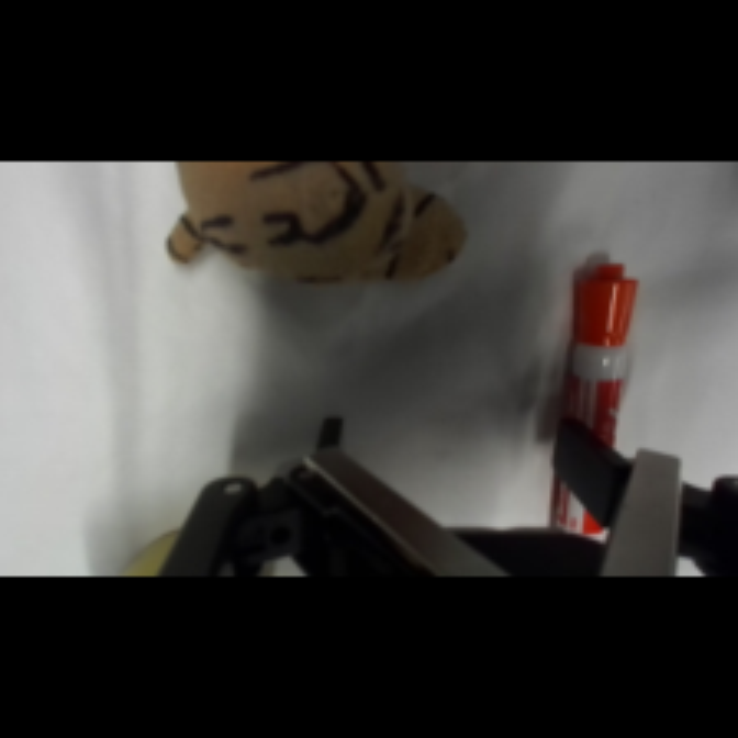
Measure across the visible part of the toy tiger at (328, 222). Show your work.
Actual size ≈ 9.4 cm
Edge pixels: (179, 222), (459, 222)
Size in the image = 459 - 179 = 280 px
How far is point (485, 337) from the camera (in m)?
0.16
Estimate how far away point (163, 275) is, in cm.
14.5
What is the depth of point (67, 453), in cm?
15.9
